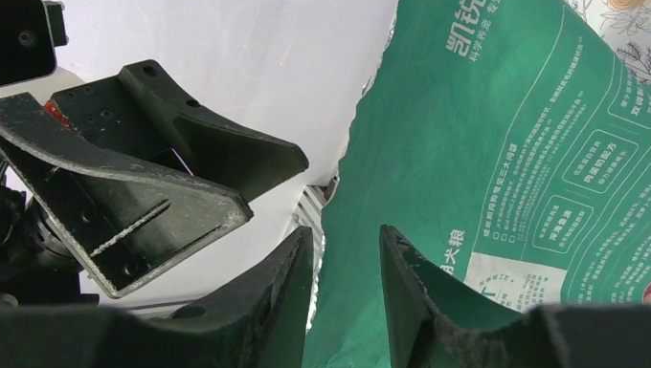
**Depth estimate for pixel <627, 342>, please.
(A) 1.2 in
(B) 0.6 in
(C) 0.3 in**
(A) 1.2 in

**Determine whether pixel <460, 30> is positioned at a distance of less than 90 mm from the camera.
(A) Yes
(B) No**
(B) No

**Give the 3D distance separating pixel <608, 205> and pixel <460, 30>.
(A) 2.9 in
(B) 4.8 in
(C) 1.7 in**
(B) 4.8 in

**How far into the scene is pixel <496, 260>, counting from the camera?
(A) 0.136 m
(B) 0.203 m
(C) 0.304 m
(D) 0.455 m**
(B) 0.203 m

